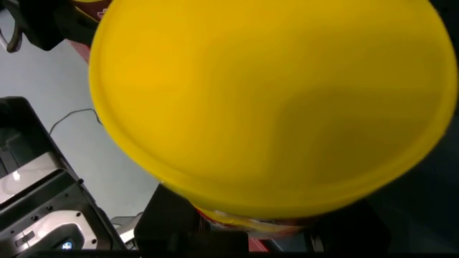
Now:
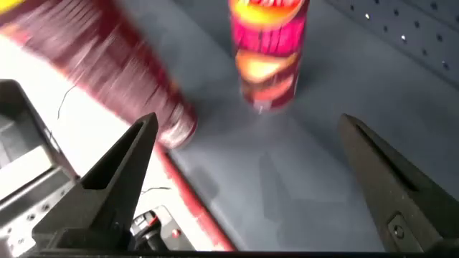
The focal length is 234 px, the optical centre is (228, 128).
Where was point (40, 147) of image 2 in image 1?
[46, 153]
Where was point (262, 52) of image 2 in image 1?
moved
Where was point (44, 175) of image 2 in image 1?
[50, 178]
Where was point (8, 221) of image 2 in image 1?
[11, 222]
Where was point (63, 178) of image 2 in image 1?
[67, 181]
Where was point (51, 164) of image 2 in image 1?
[57, 168]
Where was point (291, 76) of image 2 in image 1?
moved
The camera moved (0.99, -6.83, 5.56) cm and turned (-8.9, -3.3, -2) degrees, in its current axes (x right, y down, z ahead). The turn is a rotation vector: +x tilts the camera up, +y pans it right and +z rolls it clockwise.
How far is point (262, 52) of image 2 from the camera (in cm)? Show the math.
Match in image 1: it moved, so can't triangulate
Estimated depth ≈ 18.9 cm
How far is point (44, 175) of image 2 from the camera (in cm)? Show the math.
Match in image 1: (50, 178)
Lens distortion: small
With the camera's turn undone = (50, 178) rotated by (8.9, 3.3, 2) degrees = (72, 134)
Shift in y = 134 - 175 = -41 px
Pixels from centre = 134 - 128 = 6 px
Depth = (focal length · move down - pixels from centre · move ahead) / shift = (234 · (-6.83) - 6 · 5.56) / (-41) = (-1598.22 - 33.36) / (-41) = -1631.58 / (-41) = 39.8 cm
